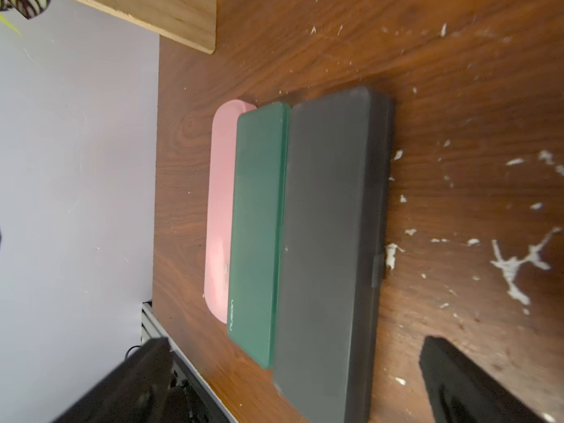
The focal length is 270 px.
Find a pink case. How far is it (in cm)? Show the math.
Position in the image: (225, 120)
Endpoints: (208, 307), (236, 99)
Span in pixels = √((236 - 208)² + (307 - 99)²) = 210 px
Real span ≈ 22.1 cm
Depth = focal length × real span / span in pixels = 270 × 22.1 / 210 = 28.4 cm
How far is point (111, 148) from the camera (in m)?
0.56
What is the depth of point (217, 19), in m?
0.37
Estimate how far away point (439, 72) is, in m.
0.15
